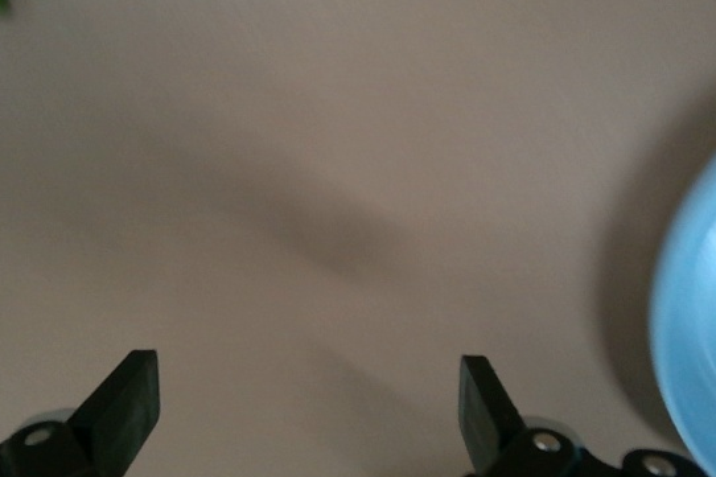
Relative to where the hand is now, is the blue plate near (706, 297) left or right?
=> Right, as far as I can tell.
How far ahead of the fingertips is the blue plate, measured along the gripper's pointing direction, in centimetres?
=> That'd be 4.0 cm.
